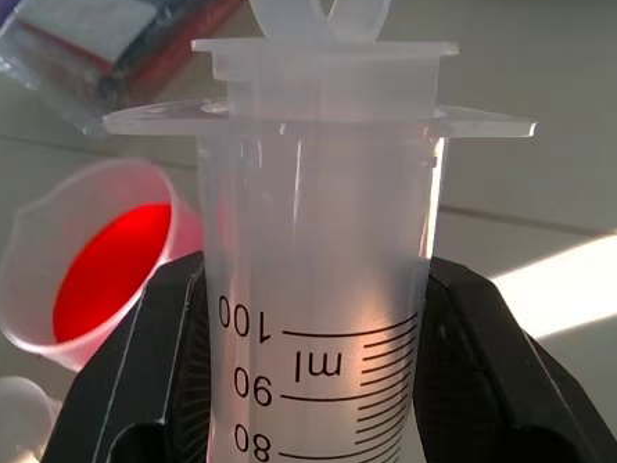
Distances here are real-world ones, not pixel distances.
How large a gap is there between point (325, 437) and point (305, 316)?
1.9 cm

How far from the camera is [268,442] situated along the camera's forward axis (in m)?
0.079

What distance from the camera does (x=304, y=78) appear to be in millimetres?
69

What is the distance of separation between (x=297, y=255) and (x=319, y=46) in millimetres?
26

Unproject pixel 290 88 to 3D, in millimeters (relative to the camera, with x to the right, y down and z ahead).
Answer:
(-2, -18, 70)

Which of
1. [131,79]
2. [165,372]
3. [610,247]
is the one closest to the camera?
[165,372]

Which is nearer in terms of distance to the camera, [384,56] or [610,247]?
[384,56]

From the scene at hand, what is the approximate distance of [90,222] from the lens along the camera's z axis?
0.271 meters

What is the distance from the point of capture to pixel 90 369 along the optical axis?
61 millimetres

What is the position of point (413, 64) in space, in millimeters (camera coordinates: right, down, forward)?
(13, -22, 73)

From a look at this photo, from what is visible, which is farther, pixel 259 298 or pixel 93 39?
pixel 93 39

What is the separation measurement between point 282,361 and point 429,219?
2.9 cm

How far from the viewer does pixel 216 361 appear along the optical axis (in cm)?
8.0

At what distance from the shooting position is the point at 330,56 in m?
0.069

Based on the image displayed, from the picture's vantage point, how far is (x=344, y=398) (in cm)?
7.6

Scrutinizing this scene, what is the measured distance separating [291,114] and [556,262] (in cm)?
22.2

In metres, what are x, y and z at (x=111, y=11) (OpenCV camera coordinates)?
(-0.157, -0.176, 0.428)

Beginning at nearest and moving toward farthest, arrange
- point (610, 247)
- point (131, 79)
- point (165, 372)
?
point (165, 372) < point (610, 247) < point (131, 79)

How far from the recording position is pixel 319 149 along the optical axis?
0.069m

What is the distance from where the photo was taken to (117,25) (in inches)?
16.40

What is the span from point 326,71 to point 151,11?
1.289ft

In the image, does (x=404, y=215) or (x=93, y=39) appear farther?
(x=93, y=39)
